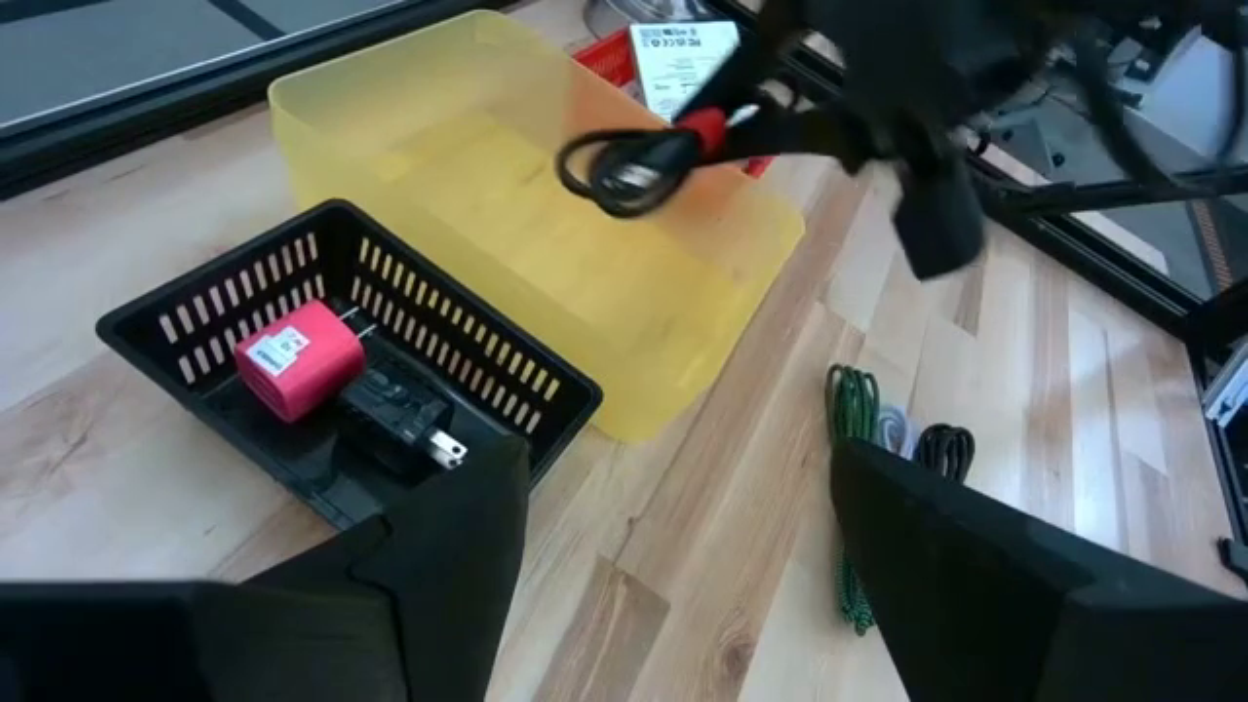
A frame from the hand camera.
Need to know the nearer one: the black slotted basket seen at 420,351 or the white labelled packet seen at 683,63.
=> The black slotted basket
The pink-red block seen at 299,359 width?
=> 1.8 inches
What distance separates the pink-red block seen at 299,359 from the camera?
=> 10.1 inches
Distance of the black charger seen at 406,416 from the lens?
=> 10.3 inches
